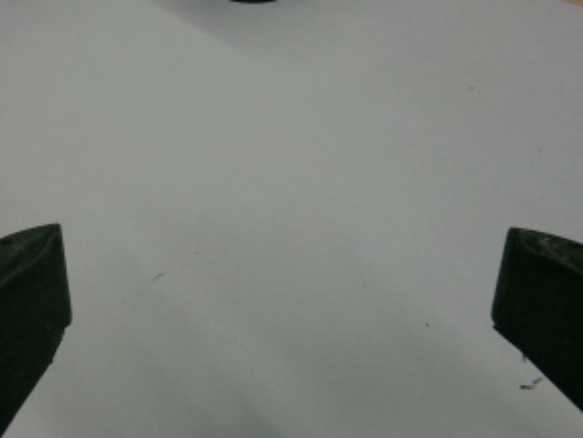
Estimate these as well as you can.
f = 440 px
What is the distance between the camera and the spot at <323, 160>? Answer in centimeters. about 23.4 centimeters
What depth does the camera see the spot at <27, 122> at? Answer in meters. about 0.227 meters
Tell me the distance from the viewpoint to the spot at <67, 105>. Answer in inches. about 9.4 inches
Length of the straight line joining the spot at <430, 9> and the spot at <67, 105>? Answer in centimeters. about 27.6 centimeters
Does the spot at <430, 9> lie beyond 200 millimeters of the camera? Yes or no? yes
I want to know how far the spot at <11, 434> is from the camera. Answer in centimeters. about 13.7 centimeters
